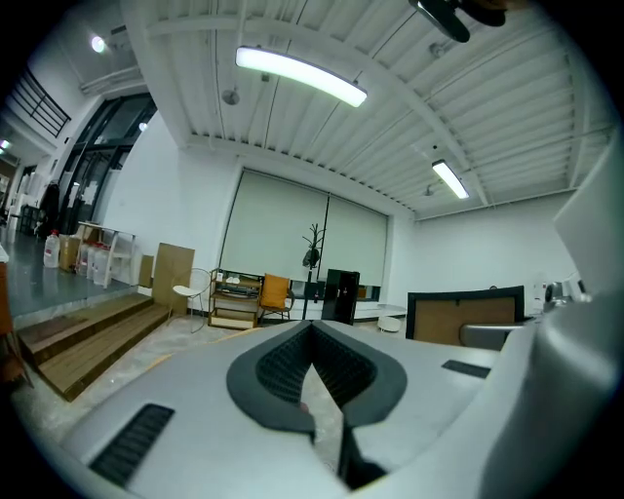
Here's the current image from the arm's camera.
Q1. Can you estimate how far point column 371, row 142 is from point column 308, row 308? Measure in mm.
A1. about 2930mm

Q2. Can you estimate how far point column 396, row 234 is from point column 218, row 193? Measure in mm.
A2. about 4029mm

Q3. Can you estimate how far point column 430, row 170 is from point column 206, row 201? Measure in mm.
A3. about 3936mm

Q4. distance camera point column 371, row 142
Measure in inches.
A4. about 73.7in

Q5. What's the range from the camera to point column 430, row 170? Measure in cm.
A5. about 206.3cm

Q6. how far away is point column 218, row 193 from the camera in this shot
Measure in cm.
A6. about 213.4cm

